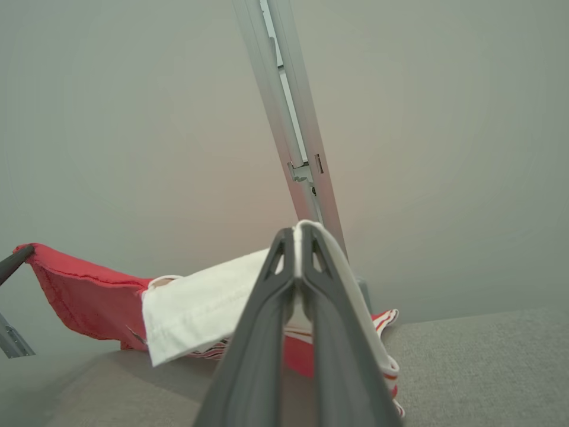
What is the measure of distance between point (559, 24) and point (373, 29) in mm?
253

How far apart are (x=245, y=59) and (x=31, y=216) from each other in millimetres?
620

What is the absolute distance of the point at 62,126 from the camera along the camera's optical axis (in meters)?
0.56

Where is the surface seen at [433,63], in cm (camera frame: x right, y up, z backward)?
(22.1, 22.3, -42.3)

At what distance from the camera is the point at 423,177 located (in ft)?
1.60

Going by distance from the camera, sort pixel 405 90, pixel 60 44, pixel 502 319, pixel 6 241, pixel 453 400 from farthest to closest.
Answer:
1. pixel 6 241
2. pixel 60 44
3. pixel 405 90
4. pixel 502 319
5. pixel 453 400

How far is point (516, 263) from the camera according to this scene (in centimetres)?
51.3

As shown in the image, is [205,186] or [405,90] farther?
[205,186]

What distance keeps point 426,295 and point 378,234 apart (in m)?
0.16

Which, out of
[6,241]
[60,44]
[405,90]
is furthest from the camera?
[6,241]

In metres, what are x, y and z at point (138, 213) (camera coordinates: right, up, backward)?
(-0.304, 0.000, -0.610)

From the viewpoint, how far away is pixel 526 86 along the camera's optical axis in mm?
411

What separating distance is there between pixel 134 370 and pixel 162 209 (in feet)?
1.08

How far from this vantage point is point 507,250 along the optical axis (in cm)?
50.8

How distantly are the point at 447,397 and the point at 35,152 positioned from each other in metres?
0.80

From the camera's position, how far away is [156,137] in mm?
540

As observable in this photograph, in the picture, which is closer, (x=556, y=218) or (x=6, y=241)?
(x=556, y=218)

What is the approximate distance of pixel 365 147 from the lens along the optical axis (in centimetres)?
48.9

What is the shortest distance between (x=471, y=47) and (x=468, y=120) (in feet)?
0.34

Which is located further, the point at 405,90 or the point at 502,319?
the point at 405,90

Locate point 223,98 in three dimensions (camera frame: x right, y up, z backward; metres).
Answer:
(-0.103, 0.195, -0.491)

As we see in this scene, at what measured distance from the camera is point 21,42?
51.4 centimetres

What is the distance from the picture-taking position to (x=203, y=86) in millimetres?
490
